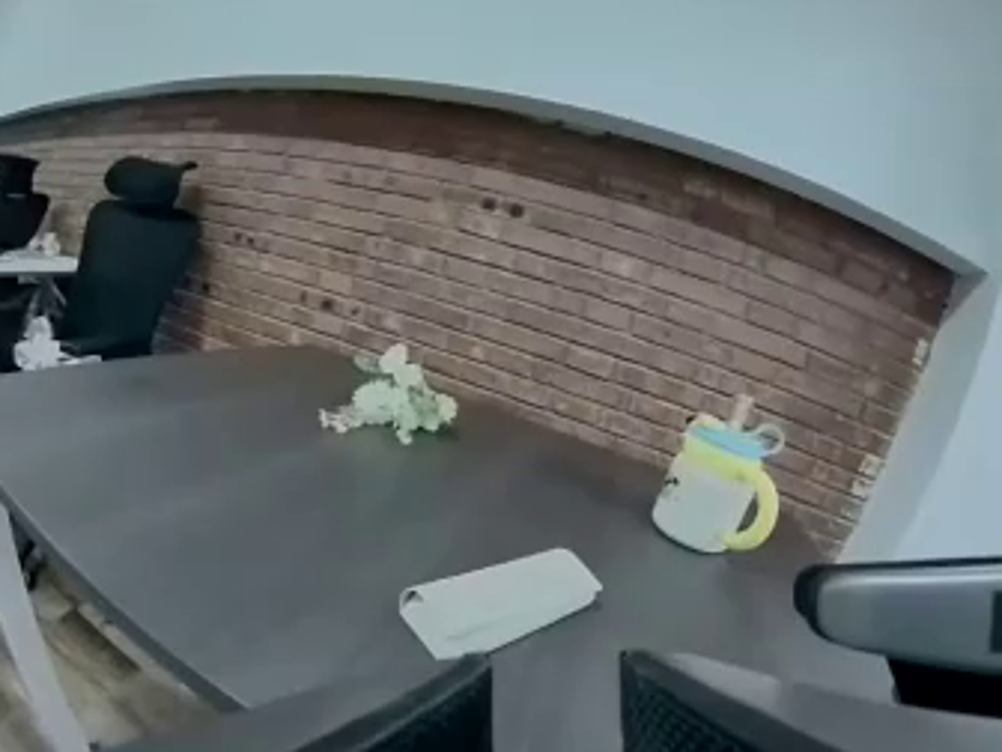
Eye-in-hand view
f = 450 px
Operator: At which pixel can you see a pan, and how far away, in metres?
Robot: not in frame
Operator: What's the depth to the case in metres? Leave out the unit.
Robot: 0.323
